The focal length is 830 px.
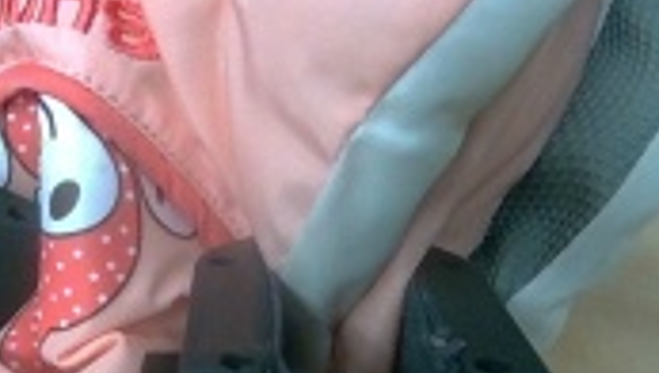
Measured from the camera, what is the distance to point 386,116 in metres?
0.085

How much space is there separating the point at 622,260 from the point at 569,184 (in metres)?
0.076

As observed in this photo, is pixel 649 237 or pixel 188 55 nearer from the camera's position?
pixel 188 55

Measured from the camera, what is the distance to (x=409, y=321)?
90 mm

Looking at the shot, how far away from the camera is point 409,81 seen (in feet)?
0.273

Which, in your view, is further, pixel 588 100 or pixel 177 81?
pixel 588 100

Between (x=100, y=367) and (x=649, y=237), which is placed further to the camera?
(x=649, y=237)

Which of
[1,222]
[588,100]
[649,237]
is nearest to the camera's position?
[1,222]

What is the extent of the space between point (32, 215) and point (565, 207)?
0.072 meters

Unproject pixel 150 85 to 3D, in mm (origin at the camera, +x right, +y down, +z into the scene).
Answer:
(-21, -12, 97)

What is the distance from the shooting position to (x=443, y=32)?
0.081 metres

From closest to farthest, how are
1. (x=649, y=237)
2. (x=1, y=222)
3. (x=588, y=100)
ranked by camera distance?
1. (x=1, y=222)
2. (x=588, y=100)
3. (x=649, y=237)

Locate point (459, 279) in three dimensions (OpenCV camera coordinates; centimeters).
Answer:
(1.4, 1.0, 9.2)

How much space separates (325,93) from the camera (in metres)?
0.088

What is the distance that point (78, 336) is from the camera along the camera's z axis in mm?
94

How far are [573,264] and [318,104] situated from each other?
0.052 meters

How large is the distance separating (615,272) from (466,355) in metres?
0.120

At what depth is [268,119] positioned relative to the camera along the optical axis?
9.2cm

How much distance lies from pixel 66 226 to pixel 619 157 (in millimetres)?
73

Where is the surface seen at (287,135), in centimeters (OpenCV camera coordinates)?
(-0.5, -0.5, 9.1)

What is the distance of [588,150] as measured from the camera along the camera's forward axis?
120 mm

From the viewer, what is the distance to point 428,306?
0.087m
